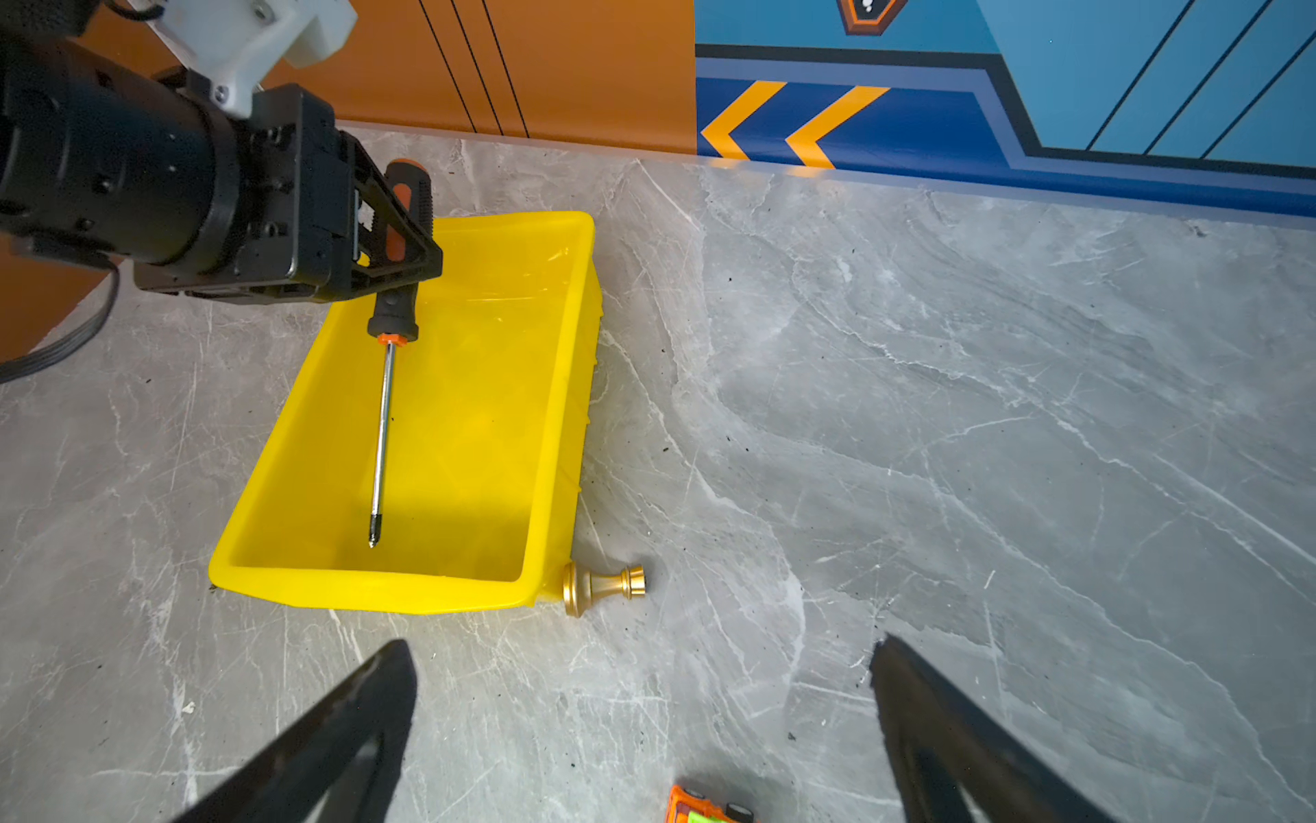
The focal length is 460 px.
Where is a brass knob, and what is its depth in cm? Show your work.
Position in the image: (587, 587)
Edge pixels: (563, 589), (645, 589)
Span in pixels = 645 - 563 = 82 px
Actual span ~ 4.6 cm
Depth = focal length * actual span / span in pixels = 460 * 4.6 / 82 = 25.8 cm
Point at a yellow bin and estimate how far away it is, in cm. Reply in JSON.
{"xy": [495, 372], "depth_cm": 36.1}
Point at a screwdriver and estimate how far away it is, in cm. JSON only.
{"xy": [391, 327], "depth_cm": 24.9}
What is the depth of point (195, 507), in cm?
34.7
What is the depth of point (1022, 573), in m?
0.25
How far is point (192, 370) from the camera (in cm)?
41.1
